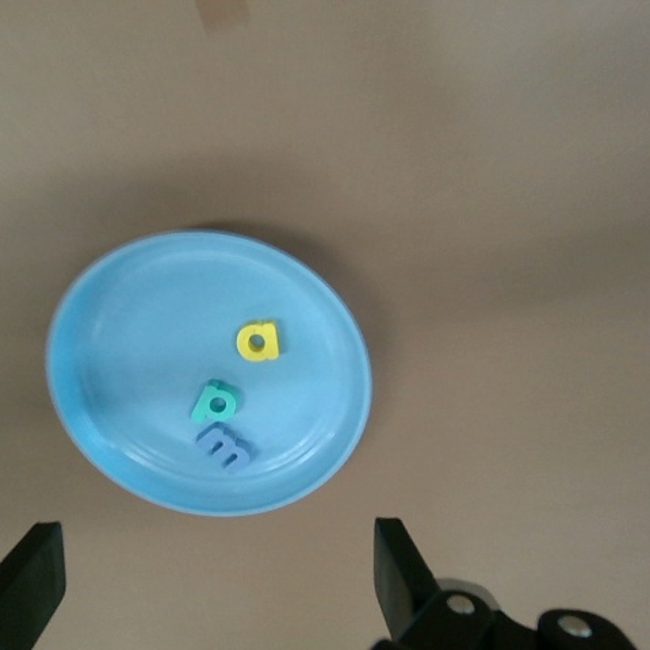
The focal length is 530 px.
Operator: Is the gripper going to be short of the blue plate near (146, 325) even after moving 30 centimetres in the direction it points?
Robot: no
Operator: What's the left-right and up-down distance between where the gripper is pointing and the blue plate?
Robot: 5.7 centimetres left, then 5.1 centimetres up
